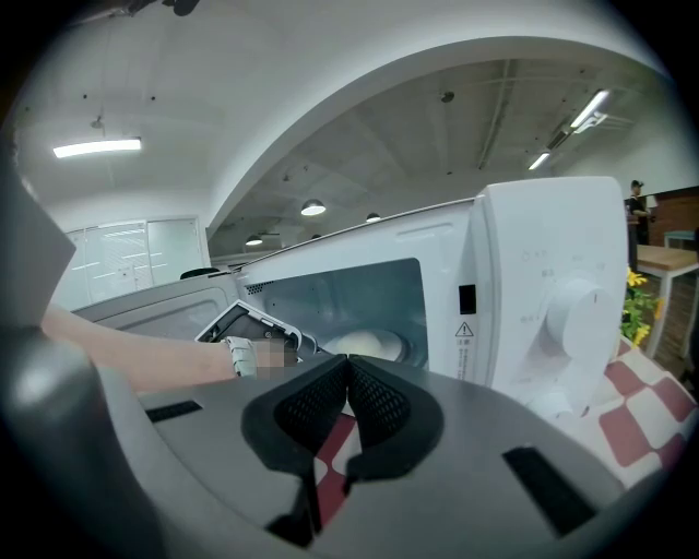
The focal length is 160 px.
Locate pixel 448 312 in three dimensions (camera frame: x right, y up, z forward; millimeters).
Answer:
(70, -25, 108)

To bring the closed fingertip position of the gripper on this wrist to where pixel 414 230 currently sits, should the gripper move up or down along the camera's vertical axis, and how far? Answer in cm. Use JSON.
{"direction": "up", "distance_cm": 8.7}

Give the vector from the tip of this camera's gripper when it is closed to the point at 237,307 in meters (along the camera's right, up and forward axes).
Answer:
(-0.117, 0.021, 0.052)

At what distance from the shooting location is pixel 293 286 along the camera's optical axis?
0.37 meters

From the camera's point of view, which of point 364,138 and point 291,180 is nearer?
point 364,138

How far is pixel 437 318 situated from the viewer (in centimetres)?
11.3

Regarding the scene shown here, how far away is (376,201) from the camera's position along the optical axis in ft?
17.07

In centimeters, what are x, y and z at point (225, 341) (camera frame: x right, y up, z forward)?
(-10.5, -5.2, 11.3)

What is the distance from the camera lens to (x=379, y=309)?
425 millimetres

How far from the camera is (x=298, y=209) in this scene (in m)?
4.59

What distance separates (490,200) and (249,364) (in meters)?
0.19

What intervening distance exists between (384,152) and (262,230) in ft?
13.35

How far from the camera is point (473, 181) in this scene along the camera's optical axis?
374.6 centimetres

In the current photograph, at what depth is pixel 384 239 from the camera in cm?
12.2

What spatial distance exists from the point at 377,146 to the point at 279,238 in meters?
3.99

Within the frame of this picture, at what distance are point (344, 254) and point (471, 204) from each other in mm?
103

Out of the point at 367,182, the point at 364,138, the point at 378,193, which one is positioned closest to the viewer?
the point at 364,138

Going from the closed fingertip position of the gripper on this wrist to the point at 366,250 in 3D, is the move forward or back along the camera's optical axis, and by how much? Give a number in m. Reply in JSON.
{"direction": "forward", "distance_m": 0.025}

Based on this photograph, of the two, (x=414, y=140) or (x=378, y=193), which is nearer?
(x=414, y=140)

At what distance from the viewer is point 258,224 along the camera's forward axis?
4598 mm

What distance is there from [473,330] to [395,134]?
3.77 metres

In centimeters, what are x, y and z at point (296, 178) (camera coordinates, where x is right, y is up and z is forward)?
(-119.8, 219.4, 319.5)

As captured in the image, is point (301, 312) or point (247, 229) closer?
point (301, 312)

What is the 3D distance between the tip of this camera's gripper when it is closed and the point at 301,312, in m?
0.31

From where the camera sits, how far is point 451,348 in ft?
0.36

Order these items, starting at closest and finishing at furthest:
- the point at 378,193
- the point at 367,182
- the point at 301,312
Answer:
the point at 301,312
the point at 367,182
the point at 378,193

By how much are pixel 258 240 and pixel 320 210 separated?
2.39 m
